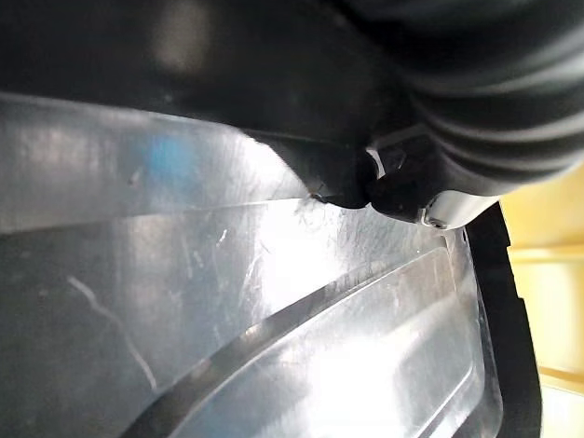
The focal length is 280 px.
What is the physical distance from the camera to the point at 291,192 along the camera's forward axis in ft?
0.290

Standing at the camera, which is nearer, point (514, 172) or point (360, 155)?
point (514, 172)

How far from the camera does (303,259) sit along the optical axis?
9.1 cm

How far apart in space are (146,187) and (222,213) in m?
0.019

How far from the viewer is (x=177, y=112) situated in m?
0.068

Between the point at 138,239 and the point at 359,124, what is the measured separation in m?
0.068

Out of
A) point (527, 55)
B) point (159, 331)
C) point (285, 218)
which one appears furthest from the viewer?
point (285, 218)

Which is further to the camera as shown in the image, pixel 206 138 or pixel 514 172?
pixel 206 138

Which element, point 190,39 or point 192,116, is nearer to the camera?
point 190,39

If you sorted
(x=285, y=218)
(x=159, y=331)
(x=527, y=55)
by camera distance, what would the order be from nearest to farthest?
(x=527, y=55) → (x=159, y=331) → (x=285, y=218)

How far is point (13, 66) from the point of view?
4.6 centimetres

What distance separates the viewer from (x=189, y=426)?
0.065m

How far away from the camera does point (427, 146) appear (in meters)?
0.069

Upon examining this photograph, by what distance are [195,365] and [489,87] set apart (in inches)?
3.15

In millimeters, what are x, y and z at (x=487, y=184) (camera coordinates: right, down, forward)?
(38, -7, 54)

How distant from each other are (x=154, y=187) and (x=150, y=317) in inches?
1.16

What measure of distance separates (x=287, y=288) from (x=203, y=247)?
2.9cm

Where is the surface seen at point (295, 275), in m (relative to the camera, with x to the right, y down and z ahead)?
(0.001, 0.018, 0.089)

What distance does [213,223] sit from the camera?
0.245ft

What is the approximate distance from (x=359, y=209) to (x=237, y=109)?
0.059 metres

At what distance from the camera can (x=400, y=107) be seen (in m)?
0.072

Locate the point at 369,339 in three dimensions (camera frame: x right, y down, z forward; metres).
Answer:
(0.030, 0.047, 0.108)

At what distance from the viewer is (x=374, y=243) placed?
11.3 cm
